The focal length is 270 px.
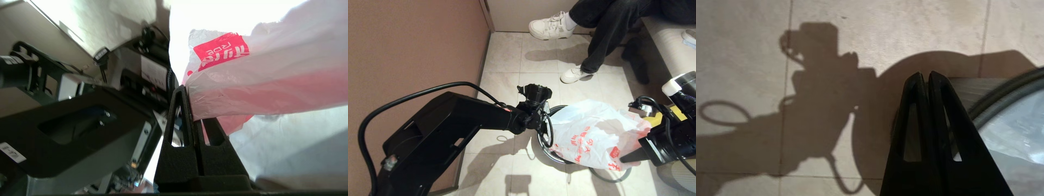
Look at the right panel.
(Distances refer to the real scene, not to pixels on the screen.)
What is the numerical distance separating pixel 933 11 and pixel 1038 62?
8.22 inches

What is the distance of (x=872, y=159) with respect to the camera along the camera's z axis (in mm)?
442

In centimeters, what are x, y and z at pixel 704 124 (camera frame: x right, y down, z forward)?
(-23.9, 3.8, 42.1)

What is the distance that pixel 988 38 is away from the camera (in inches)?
16.72

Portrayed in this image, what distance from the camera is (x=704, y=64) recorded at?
1.345ft

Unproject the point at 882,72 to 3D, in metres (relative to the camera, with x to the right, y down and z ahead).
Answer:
(0.021, -0.040, 0.423)

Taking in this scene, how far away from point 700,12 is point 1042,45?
536mm

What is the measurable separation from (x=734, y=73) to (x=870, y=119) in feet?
0.69

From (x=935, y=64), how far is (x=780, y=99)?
0.810 ft

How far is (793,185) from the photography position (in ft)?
1.45

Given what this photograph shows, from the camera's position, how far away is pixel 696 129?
1.383 feet

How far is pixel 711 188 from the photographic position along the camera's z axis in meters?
0.43

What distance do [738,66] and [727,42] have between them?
3.7cm

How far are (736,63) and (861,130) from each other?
0.21 meters

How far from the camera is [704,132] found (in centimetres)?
42.3

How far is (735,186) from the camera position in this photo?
1.430 ft

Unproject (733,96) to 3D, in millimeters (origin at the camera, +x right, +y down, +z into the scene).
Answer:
(-198, -2, 418)

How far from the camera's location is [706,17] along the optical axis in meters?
0.40
